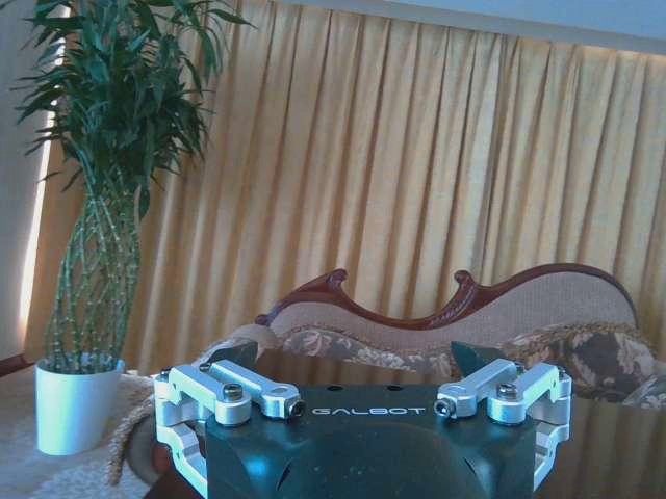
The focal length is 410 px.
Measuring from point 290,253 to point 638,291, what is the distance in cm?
199.3

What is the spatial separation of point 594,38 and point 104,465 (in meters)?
3.091

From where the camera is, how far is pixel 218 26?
2.329 metres

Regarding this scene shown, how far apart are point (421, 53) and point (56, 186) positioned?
7.261ft

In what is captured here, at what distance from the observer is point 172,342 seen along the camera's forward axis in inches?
92.15

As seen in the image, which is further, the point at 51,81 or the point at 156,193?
the point at 156,193

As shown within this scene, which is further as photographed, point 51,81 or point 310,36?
point 310,36

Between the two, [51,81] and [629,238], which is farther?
[629,238]

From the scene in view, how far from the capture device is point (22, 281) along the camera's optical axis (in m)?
2.303

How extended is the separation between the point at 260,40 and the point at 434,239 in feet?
4.958

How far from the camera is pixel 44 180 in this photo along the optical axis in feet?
7.475

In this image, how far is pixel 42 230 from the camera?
7.614 ft

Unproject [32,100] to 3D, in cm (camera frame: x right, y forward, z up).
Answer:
(-114.6, 154.9, 58.7)

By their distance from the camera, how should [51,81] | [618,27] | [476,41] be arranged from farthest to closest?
[476,41] → [618,27] → [51,81]

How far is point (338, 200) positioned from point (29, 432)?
1823mm

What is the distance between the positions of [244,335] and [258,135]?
121.7cm

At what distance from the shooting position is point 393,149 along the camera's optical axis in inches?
91.87

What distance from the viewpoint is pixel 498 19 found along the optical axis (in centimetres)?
217.4

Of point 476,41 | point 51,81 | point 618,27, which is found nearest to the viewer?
point 51,81

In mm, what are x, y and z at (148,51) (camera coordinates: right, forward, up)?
(-802, 1758, 877)

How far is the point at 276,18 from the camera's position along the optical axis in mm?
2336

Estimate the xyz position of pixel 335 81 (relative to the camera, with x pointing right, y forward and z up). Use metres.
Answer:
(0.008, 2.339, 0.989)

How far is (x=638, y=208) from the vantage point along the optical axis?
2330mm
